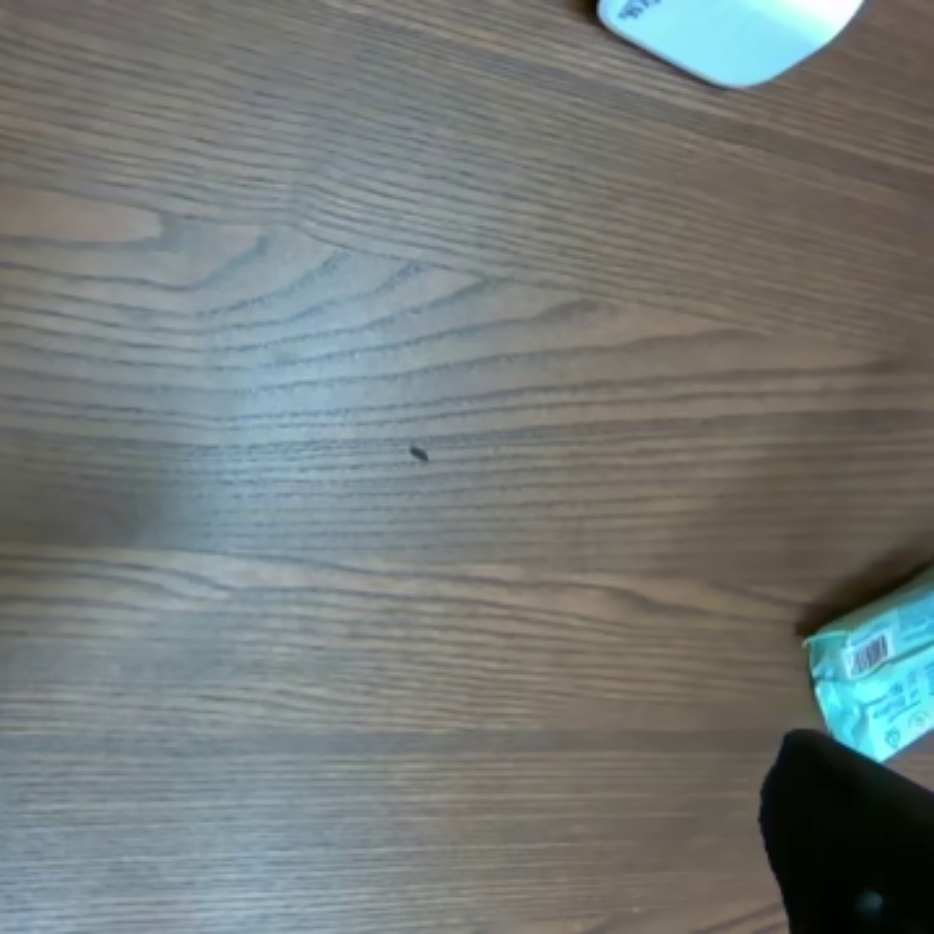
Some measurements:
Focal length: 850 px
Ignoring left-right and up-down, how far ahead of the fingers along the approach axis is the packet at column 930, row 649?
~26.5 cm.
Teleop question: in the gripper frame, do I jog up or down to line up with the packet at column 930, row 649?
Down.
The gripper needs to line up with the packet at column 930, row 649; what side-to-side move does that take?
28.5 cm to the right.
